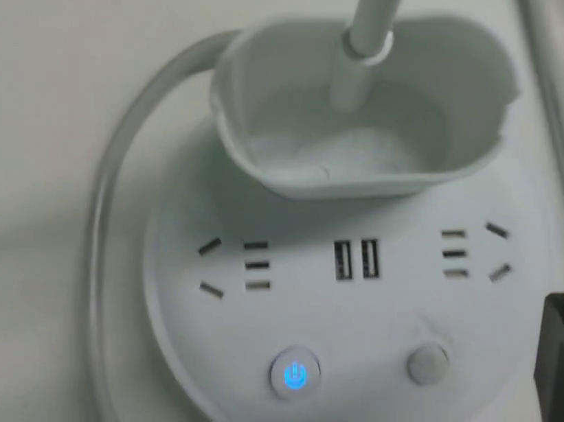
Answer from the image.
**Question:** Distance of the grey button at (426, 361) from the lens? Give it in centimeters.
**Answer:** 19.9 centimeters

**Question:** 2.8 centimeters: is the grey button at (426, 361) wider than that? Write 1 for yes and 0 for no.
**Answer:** 0

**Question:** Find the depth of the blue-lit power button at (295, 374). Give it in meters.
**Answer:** 0.195 meters

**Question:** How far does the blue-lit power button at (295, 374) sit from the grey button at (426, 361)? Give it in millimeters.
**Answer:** 42 millimeters

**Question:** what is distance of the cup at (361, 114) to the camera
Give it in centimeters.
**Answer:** 19.7 centimeters

